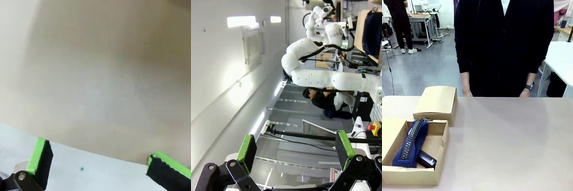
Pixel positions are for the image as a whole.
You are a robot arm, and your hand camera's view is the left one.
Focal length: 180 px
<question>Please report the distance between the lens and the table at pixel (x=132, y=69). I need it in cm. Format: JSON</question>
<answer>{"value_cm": 12.9}</answer>
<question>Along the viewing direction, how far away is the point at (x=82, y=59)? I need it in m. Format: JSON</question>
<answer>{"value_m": 0.133}</answer>
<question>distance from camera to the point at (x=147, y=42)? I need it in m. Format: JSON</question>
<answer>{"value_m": 0.127}</answer>
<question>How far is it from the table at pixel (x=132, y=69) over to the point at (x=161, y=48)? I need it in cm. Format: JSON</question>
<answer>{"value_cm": 2.9}</answer>
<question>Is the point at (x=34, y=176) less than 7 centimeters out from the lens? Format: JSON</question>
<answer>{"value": false}</answer>
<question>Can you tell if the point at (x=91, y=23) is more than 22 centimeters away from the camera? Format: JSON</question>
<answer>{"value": false}</answer>
